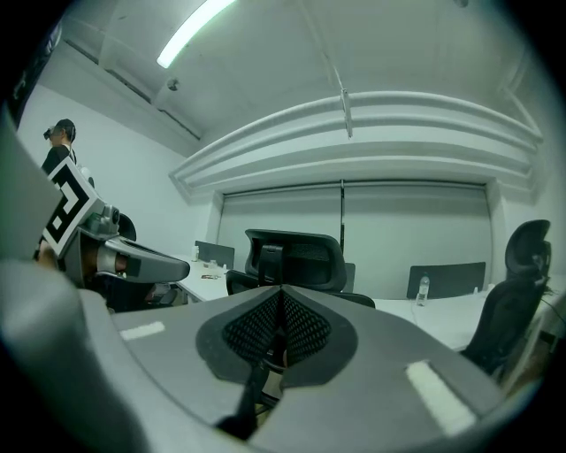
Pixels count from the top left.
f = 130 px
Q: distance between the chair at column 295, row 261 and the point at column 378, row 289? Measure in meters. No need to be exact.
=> About 1.1 m.
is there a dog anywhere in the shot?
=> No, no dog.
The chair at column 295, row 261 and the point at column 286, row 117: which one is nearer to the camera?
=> The chair at column 295, row 261.
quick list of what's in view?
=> I can see office chairs, white desks, monitors, a bottle, a person, a black-and-white square marker, window blinds, ceiling pipes and a light, with grey gripper parts up close.
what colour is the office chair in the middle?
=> The chair in the middle is black.
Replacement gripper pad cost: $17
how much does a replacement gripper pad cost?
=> A replacement gripper pad costs $17.
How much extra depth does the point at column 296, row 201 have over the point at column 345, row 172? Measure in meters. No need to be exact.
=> About 0.3 m.
